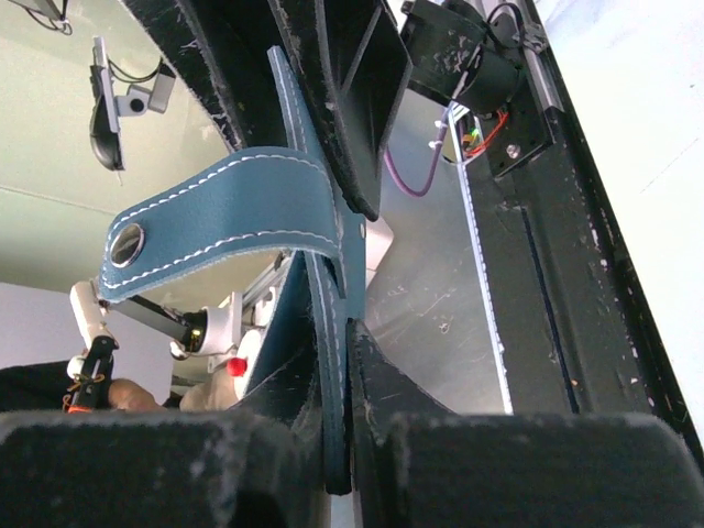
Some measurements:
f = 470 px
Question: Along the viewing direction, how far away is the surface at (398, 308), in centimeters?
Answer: 60.8cm

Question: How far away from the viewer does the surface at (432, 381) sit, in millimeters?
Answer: 528mm

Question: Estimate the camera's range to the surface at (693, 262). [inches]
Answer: 13.3in

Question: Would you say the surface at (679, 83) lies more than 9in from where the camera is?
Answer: yep

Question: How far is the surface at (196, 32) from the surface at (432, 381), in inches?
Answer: 18.1in

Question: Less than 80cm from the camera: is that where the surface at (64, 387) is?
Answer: nope

